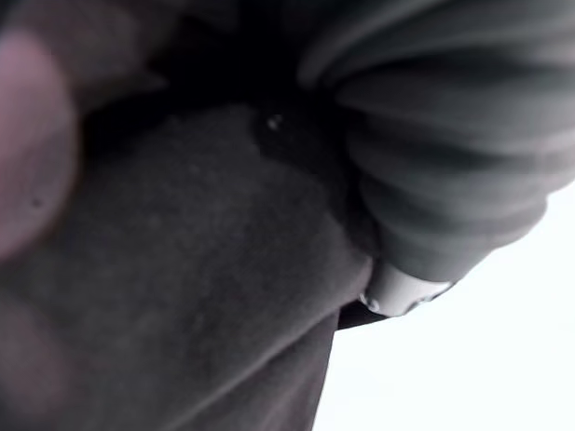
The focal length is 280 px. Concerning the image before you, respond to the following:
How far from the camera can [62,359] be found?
0.050 metres

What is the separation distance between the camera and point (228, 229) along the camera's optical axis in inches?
2.56

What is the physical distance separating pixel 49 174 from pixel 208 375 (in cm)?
5.0

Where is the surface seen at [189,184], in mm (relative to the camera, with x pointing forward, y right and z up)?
(62, -21, 7)

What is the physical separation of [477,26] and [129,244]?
7.3 centimetres

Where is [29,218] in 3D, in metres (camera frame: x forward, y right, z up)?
(0.053, -0.047, -0.001)

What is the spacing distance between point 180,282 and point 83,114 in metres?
0.039

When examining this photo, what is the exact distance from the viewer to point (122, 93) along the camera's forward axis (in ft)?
0.207

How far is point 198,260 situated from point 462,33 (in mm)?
65

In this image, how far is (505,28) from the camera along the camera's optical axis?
46 millimetres

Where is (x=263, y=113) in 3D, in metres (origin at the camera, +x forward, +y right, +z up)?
(0.069, -0.006, 0.025)

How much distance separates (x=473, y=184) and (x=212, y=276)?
0.200 ft

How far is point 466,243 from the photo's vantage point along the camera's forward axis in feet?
0.226

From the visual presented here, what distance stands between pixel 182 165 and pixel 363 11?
0.152ft

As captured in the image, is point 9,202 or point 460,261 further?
point 460,261

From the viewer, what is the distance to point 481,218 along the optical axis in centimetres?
6.5

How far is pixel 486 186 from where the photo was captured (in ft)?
0.198

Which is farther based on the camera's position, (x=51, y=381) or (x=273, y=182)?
(x=273, y=182)

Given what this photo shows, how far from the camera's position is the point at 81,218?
0.055 m

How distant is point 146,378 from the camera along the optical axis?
5.4 cm
